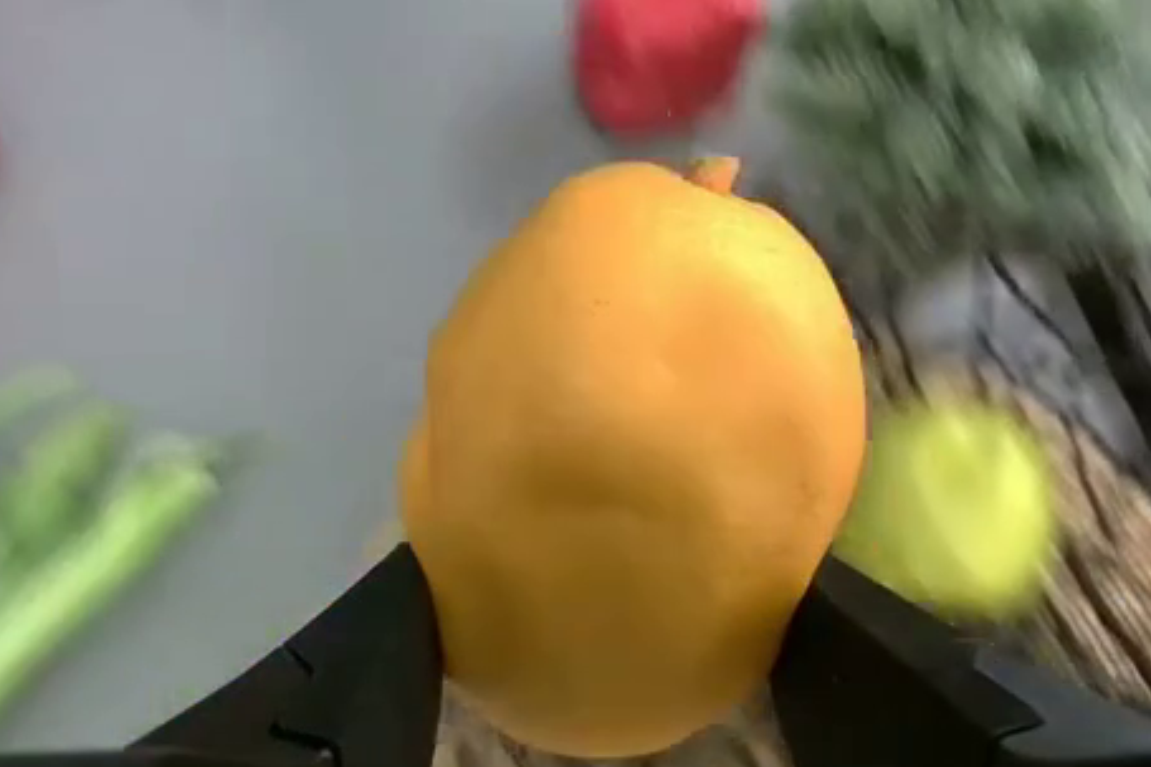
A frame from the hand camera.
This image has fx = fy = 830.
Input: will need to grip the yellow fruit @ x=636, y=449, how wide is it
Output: 5.1 centimetres
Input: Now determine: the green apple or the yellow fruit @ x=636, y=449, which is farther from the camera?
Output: The green apple
